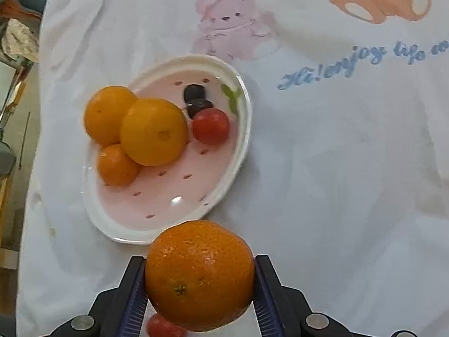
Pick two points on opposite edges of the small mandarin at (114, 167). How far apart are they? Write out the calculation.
Real size ≈ 4.5 cm
Endpoints: (100, 151), (130, 185)
Size in the image = sqrt((130 - 100)^2 + (185 - 151)^2) = 45 px
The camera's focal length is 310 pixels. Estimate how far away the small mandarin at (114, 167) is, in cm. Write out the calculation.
Depth = focal length * real size / size in the image = 310 * 4.5 / 45 = 31.0 cm
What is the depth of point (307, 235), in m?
0.199
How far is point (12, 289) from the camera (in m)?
1.314
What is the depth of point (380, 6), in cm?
20.6
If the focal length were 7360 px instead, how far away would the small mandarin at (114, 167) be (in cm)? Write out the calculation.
Depth = focal length * real size / size in the image = 7360 * 4.5 / 45 = 736.0 cm
